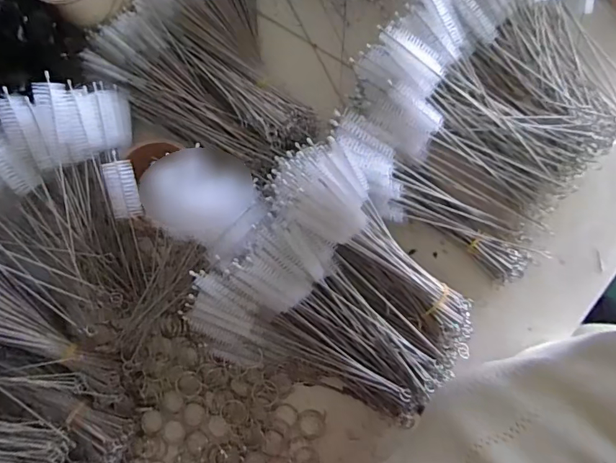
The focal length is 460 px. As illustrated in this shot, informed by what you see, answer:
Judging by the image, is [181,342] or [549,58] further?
[181,342]

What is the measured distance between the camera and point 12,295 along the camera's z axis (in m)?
0.425

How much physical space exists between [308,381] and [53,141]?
1.023ft

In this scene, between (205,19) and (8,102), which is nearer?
(8,102)

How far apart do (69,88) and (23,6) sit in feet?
0.287

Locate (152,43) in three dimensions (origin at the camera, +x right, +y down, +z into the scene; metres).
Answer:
(-0.149, -0.180, 0.444)

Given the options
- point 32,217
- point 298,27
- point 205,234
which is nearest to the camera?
point 205,234

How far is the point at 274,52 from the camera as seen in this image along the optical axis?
478 mm

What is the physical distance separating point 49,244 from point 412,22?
0.378 meters

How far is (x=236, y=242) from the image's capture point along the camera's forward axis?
15.08 inches

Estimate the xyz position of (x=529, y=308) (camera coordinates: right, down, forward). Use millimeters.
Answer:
(210, 73, 438)

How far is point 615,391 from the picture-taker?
228 mm

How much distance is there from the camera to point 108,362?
43.7 centimetres

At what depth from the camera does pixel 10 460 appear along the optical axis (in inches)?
16.94

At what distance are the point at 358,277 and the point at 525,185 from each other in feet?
0.578

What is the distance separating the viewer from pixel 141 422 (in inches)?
17.85

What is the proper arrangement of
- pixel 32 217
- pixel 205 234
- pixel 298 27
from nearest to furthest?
pixel 205 234 < pixel 32 217 < pixel 298 27

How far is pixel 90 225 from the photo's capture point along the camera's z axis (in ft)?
1.423

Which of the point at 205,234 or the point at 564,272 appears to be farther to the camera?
the point at 564,272

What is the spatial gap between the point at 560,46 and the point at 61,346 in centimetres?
52.8

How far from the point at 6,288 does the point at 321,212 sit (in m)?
0.305

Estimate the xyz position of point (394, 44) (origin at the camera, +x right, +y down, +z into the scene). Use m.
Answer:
(0.067, -0.145, 0.359)

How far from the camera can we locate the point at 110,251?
0.441 meters
